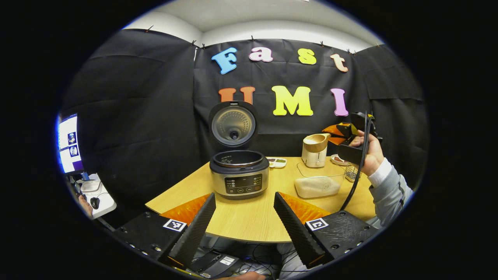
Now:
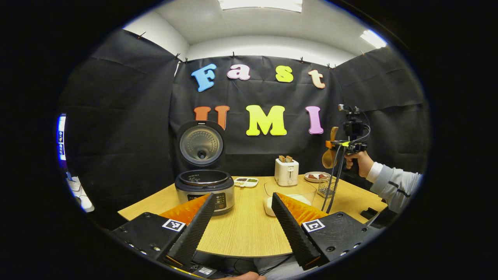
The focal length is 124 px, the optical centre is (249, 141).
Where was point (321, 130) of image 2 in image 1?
[346, 113]
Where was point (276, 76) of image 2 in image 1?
[298, 58]
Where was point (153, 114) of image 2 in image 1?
[176, 99]
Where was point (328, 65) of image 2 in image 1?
[348, 50]
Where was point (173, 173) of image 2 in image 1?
[200, 157]
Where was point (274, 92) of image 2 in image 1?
[298, 74]
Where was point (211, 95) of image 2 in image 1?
[235, 77]
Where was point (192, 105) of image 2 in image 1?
[217, 87]
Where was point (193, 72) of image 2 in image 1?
[213, 56]
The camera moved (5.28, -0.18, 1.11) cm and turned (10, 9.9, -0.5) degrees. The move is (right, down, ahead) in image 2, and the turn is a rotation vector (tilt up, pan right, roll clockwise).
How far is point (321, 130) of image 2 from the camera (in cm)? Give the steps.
In image 1: (346, 113)
Lens distortion: too large to triangulate
Estimated depth ≈ 104.4 cm
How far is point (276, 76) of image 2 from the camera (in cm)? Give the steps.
In image 1: (298, 58)
Lens distortion: too large to triangulate
Estimated depth ≈ 107.9 cm
